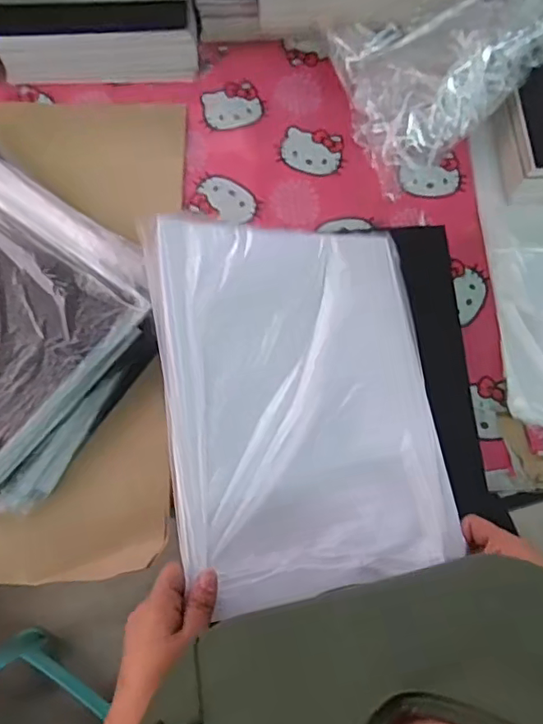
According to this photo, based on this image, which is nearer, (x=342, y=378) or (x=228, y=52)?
(x=342, y=378)

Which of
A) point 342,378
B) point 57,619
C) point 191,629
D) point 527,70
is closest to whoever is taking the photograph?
point 191,629

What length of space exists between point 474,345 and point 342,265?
19.2 centimetres

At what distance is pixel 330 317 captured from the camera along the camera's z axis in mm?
555

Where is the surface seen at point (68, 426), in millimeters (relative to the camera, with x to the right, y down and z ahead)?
(-218, 73, 581)

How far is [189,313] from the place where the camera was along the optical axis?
20.14 inches

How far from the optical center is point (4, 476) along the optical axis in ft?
1.810

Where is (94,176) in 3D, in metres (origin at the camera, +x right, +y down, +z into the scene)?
(-0.239, -0.243, 0.769)

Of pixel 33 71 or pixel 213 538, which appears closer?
pixel 213 538

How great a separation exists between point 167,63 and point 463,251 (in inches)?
18.41

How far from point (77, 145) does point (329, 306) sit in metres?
0.437

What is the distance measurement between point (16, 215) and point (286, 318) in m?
0.338

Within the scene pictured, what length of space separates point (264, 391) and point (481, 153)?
0.489 metres

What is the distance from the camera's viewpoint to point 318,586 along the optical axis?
43.0 centimetres

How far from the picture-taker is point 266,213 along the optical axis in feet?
2.309

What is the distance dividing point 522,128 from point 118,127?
0.513m

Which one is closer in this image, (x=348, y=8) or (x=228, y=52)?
(x=348, y=8)

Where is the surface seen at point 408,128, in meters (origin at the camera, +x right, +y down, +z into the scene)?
(0.165, -0.272, 0.685)

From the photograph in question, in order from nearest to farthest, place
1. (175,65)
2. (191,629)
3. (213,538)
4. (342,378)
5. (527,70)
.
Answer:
(191,629) → (213,538) → (342,378) → (527,70) → (175,65)

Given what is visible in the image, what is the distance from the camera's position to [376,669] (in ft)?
0.849

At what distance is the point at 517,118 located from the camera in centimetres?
69.4

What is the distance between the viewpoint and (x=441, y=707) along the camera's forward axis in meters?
0.220

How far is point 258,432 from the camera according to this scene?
1.567 feet
